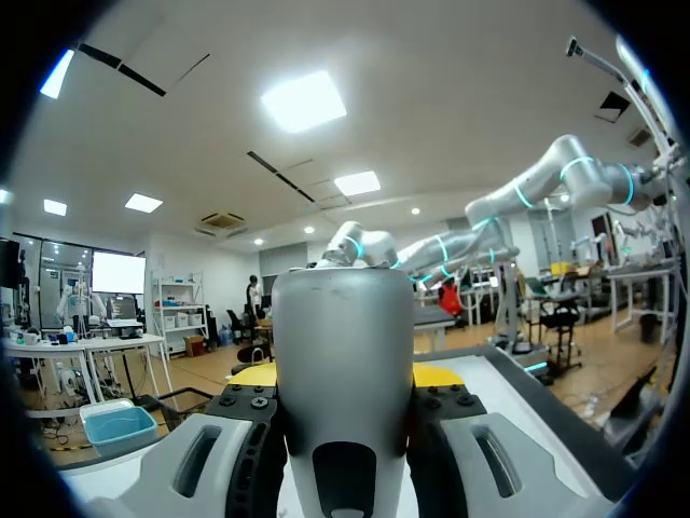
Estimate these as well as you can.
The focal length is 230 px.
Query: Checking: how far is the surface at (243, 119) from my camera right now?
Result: About 1.63 meters from the camera.
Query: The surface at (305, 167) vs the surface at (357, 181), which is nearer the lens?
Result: The closer one is the surface at (305, 167).
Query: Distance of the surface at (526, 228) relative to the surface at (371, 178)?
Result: 4.34 meters or so.
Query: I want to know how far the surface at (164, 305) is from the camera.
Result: Estimated at 3.19 meters.
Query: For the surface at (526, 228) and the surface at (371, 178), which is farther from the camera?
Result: The surface at (526, 228) lies farther out.
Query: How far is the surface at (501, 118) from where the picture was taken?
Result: Somewhere near 1.70 meters.
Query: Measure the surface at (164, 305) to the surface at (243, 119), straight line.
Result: 3.61 meters or so.
